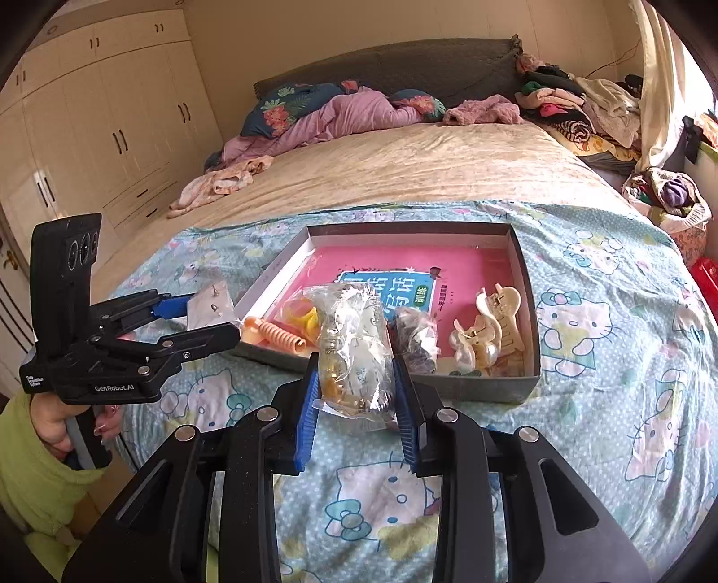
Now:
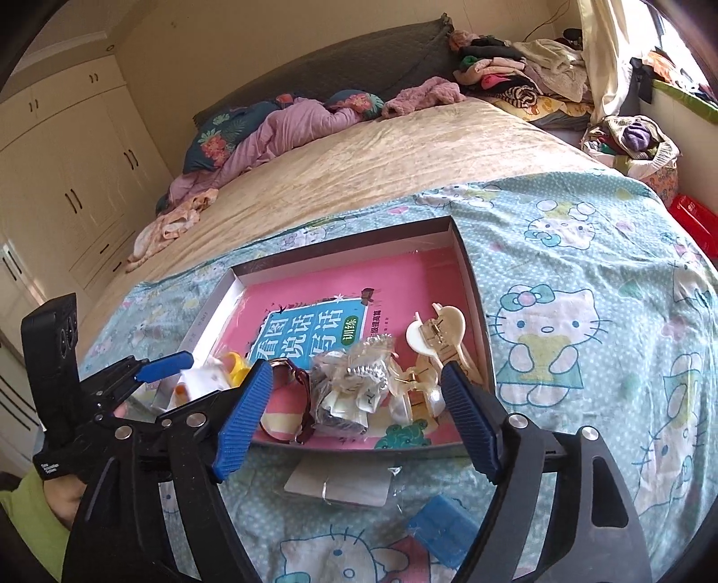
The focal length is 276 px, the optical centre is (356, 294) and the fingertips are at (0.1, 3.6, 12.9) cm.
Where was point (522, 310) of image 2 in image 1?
[556, 306]
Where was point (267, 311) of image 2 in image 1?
[340, 270]
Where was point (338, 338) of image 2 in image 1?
[411, 300]
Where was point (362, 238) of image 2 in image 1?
[430, 226]
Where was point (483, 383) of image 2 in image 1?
[524, 351]
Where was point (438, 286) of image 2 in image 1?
[492, 276]
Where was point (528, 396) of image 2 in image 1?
[556, 366]
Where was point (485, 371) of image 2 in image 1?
[530, 342]
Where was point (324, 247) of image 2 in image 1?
[394, 226]
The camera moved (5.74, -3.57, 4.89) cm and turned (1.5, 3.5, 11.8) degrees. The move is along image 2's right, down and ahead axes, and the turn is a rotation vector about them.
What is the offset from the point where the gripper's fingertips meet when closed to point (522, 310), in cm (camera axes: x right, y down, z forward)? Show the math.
Match in image 1: (556, 306)
Lens distortion: too large to triangulate
Depth: about 19.7 cm
Right of the camera: about 13.6 cm
Down from the camera: about 1.3 cm
Offset = (right, down, depth) - fingertips = (13.6, 1.3, 19.7) - (0.1, 3.6, 12.9) = (13.5, -2.3, 6.8) cm
Would closing now pinch that exact spot? no
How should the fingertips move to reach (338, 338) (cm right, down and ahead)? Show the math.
Match in image 1: (411, 300)
Lens distortion: small
Without the rotation = (411, 300) rotated by (-1.5, -3.5, -11.8) degrees = (395, 298)
Parallax in x = 395 - 338 = 57 px
Pixels from centre = 395 - 356 = 39 px
Depth = (focal length * move right - pixels from centre * move ahead) / parallax = (276 * 5.74 - 39 * 4.89) / 57 = (1584.24 - 190.71) / 57 = 1393.53 / 57 = 24.4 cm
Right of the camera = (x - centre x) * depth / focal length = (338 - 356) * 24.4 / 276 = -1.6 cm
Down from the camera = (y - centre y) * depth / focal length = (338 - 294) * 24.4 / 276 = 3.9 cm
Offset = (right, down, depth) - fingertips = (-1.6, 3.9, 24.4) - (0.1, 3.6, 12.9) = (-1.7, 0.3, 11.5) cm
Would closing now pinch that exact spot? no
